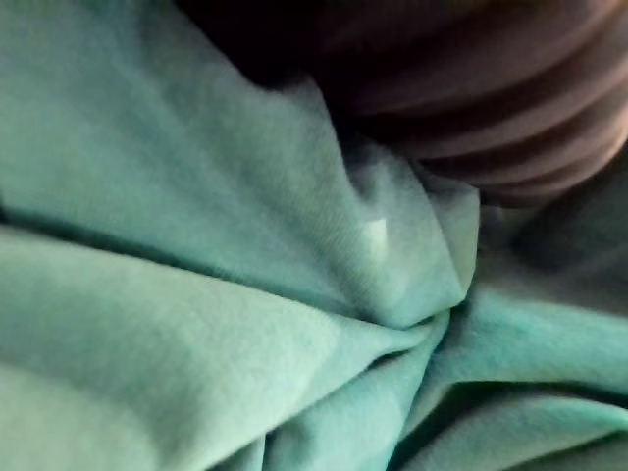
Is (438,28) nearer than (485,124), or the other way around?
(438,28)

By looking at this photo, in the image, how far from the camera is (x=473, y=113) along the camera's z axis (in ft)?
0.22

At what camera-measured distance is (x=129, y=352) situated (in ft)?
0.19

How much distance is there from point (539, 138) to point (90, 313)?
4.20 inches

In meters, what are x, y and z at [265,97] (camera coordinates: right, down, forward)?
(-0.012, -0.031, 0.062)

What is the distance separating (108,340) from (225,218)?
0.03 m

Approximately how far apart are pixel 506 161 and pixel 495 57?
2.6 centimetres

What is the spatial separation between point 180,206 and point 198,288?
0.02 metres

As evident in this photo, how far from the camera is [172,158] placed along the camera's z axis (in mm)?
65

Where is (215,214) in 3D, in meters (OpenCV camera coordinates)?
(-0.024, -0.007, 0.068)

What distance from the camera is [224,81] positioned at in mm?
57

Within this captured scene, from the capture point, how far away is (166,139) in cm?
6.5

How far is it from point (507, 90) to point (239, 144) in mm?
59

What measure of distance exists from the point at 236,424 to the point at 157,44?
0.08 metres

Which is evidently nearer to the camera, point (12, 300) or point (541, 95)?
point (12, 300)

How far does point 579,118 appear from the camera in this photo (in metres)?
0.07

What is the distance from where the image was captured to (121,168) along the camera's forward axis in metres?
0.06

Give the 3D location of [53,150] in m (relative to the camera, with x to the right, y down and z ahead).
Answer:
(-0.047, -0.017, 0.052)

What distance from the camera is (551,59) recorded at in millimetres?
65

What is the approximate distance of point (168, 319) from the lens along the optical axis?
0.06 meters

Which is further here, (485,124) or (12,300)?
(485,124)
